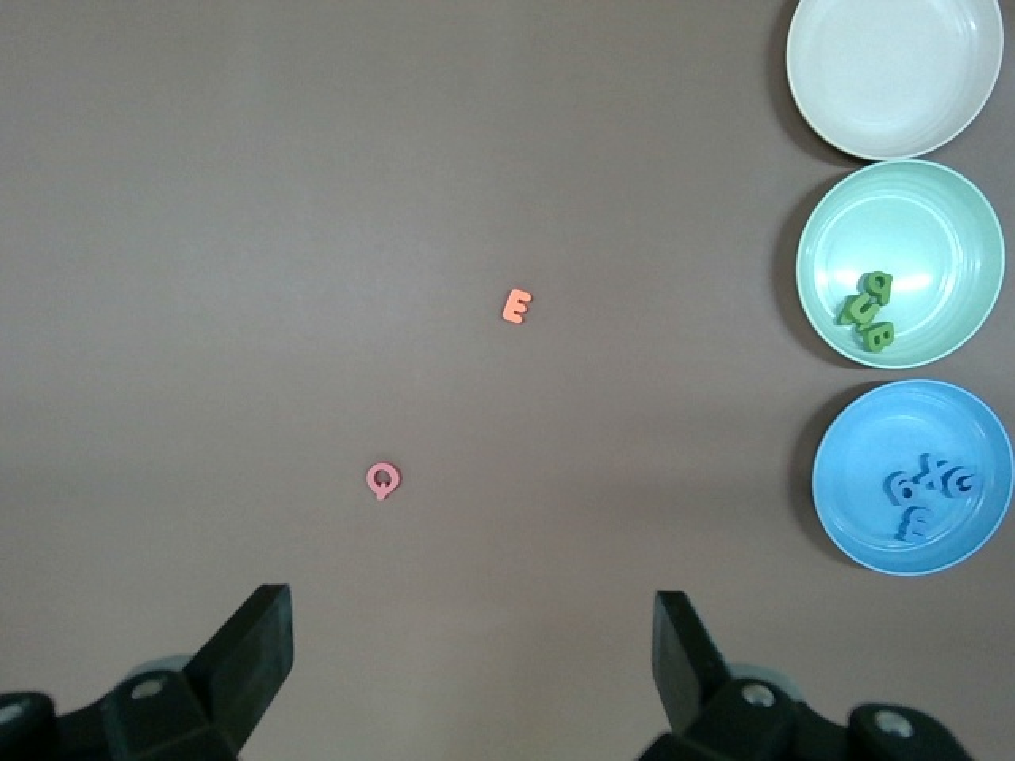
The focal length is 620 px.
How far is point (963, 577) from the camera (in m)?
0.632
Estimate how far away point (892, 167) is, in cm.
57.6
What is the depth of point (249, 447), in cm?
63.4
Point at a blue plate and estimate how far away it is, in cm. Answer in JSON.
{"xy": [914, 466], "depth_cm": 61.7}
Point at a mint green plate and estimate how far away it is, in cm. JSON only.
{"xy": [911, 221], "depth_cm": 59.7}
